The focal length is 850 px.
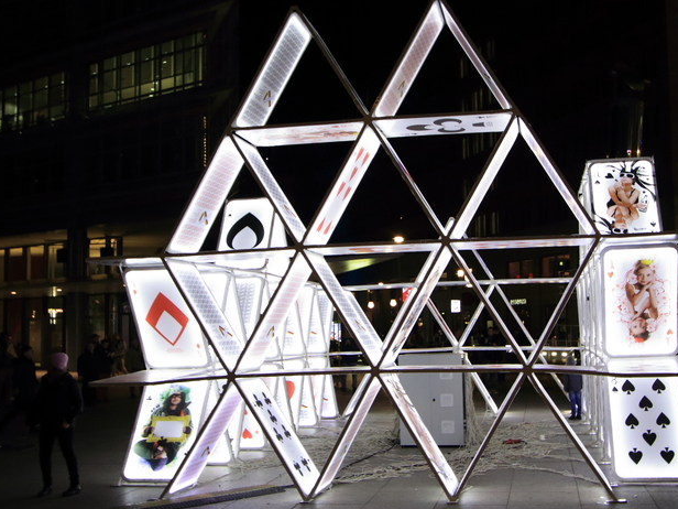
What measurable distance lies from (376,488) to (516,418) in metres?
7.41

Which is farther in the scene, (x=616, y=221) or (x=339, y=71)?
(x=616, y=221)

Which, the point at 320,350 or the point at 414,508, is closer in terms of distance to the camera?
the point at 414,508

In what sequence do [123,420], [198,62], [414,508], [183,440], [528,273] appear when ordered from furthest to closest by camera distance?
[528,273], [198,62], [123,420], [183,440], [414,508]

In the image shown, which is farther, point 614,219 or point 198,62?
point 198,62

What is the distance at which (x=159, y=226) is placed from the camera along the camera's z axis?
126 feet

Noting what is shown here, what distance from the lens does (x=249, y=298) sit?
563 inches

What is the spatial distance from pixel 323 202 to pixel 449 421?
5.53 m

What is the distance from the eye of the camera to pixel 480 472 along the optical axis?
10.9m

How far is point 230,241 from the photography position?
599 inches

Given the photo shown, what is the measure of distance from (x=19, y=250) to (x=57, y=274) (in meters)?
4.33

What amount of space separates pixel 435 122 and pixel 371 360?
2.65 metres

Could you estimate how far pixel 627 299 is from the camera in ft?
33.4

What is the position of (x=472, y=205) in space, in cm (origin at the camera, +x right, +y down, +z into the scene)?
(148, -54, 933)

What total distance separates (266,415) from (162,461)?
6.84 ft

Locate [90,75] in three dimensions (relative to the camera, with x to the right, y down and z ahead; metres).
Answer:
(-11.48, -8.30, 40.11)

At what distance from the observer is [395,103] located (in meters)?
9.64

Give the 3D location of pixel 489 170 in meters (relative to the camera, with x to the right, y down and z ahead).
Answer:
(1.65, -0.92, 9.22)

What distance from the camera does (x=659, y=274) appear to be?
10041 millimetres

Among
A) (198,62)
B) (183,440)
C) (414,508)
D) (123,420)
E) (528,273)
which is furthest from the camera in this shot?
(528,273)

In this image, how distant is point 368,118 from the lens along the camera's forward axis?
9.20m

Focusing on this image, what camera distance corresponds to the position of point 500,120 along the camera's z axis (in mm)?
9288

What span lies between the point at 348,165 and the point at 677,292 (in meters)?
4.24
